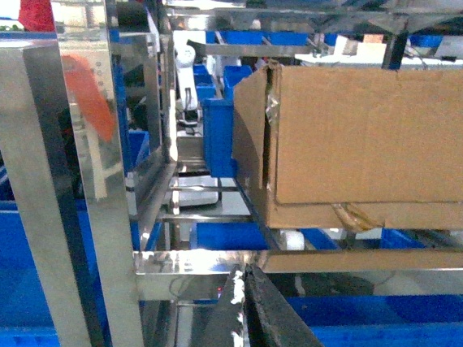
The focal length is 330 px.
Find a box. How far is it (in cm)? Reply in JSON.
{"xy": [359, 148], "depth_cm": 36.9}
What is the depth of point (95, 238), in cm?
30.6
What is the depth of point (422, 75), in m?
0.344
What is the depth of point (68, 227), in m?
0.308
